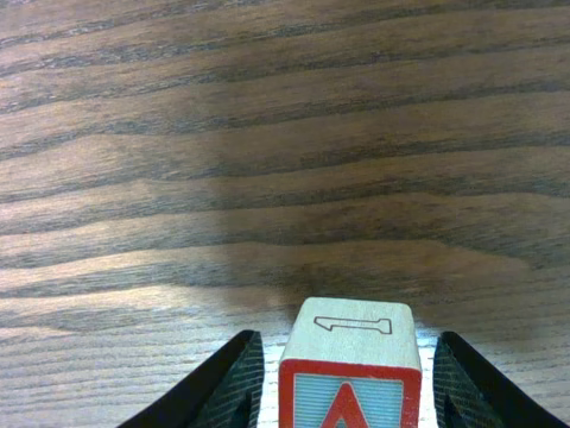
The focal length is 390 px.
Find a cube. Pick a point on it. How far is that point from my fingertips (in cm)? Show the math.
Where the fingertips would meet: at (340, 351), depth ≈ 9.5 cm
Cube: at (350, 363), depth ≈ 7.9 cm
Ahead = object depth - fingertip depth = 7.9 - 9.5 = -1.6 cm
Right of the fingertips ≈ 0.2 cm
Down from the fingertips ≈ -0.3 cm
Total distance = sqrt(ahead^2 + right^2 + down^2) = sqrt((-1.6)^2 + 0.2^2 + (-0.3)^2) = 1.6 cm
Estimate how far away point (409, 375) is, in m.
0.08
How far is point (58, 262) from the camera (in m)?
0.11
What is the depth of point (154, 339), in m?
0.12
